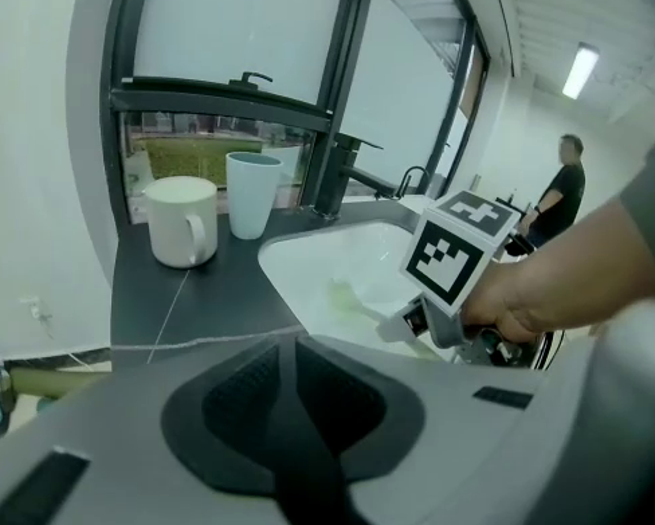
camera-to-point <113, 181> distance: 40.2cm.
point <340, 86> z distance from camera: 75.6cm.
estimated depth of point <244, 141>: 69.8cm.
